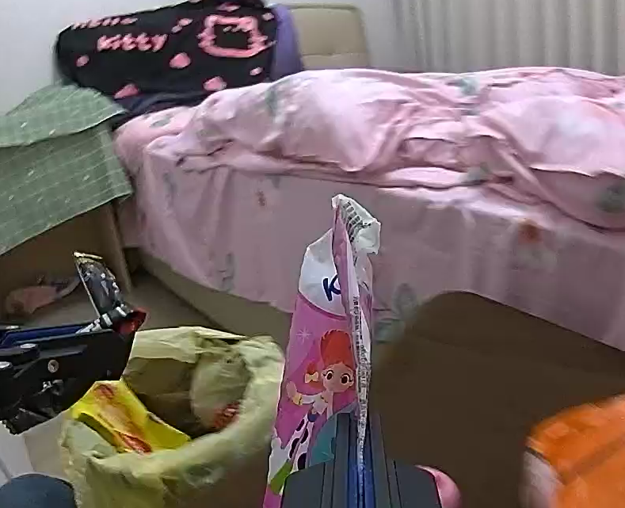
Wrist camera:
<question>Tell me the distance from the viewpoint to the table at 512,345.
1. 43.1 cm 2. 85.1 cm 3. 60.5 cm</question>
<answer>1</answer>
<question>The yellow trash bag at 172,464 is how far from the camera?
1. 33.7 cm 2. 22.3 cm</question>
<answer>1</answer>
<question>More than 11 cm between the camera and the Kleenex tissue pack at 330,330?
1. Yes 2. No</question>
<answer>1</answer>
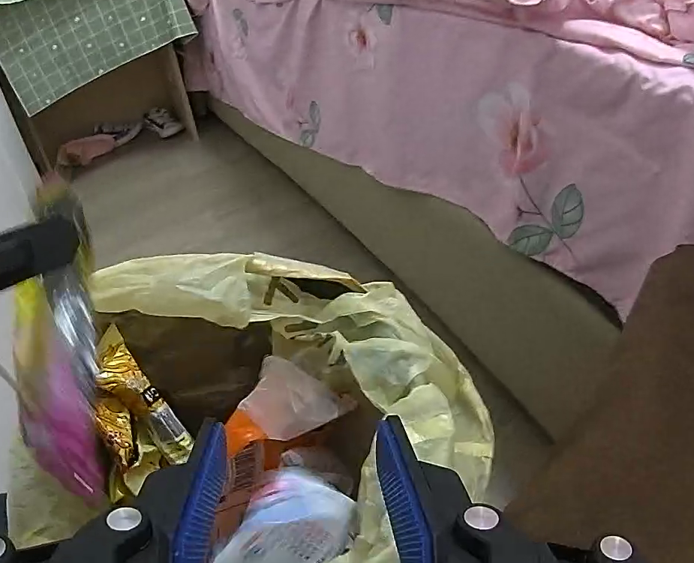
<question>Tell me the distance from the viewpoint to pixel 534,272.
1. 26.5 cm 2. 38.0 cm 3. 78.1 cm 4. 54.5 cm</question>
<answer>4</answer>
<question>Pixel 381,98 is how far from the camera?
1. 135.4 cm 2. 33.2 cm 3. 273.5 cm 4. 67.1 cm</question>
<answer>4</answer>
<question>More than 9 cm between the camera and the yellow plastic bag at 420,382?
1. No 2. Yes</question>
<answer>2</answer>
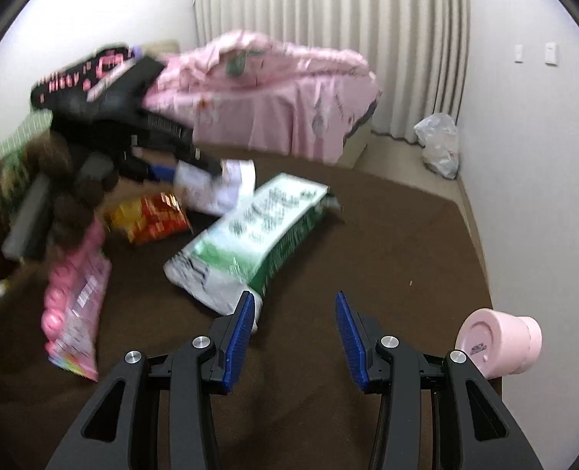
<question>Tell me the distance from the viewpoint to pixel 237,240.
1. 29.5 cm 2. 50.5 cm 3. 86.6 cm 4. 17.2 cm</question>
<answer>4</answer>
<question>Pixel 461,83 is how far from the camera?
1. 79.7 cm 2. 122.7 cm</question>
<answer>2</answer>
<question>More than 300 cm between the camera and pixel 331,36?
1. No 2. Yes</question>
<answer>1</answer>
